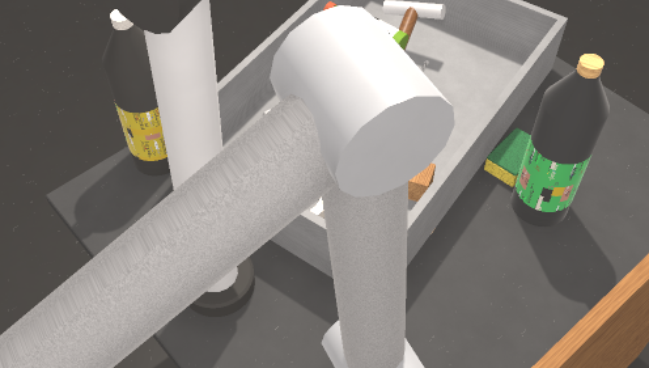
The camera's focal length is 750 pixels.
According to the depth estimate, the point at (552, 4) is 8 ft from the camera.
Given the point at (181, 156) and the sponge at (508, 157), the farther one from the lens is the sponge at (508, 157).
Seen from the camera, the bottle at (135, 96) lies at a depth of 4 ft.
